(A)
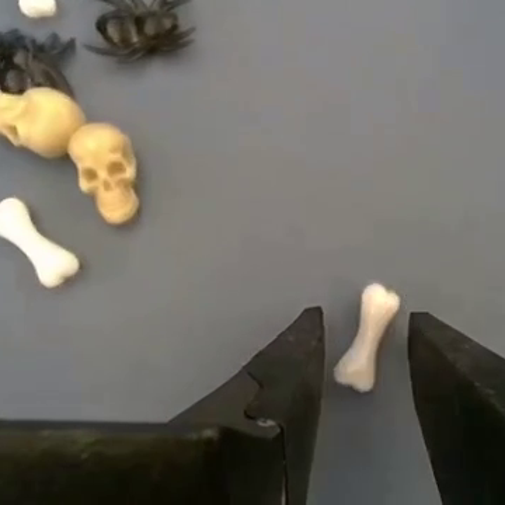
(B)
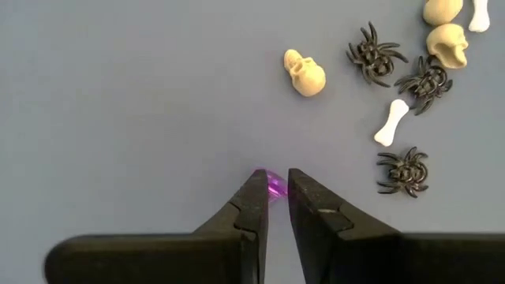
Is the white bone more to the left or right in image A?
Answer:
Left
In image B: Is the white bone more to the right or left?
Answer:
Right
